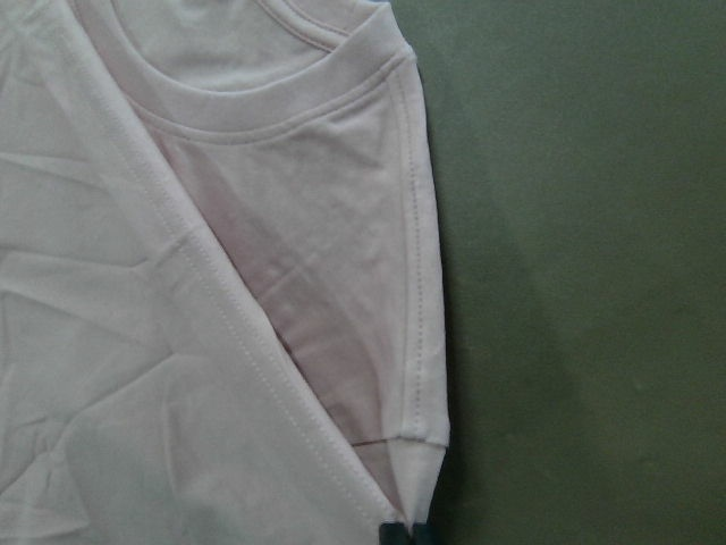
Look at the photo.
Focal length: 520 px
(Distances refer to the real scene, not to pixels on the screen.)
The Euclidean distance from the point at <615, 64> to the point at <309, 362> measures 15.2 cm.
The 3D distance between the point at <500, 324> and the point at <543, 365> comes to 2.0 cm.
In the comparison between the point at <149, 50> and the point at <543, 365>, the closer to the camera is the point at <543, 365>.
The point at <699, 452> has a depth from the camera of 16.8 cm.
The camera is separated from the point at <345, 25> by 20.2 cm.
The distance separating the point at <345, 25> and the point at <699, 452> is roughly 19.4 cm.
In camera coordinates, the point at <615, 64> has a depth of 18.1 cm.
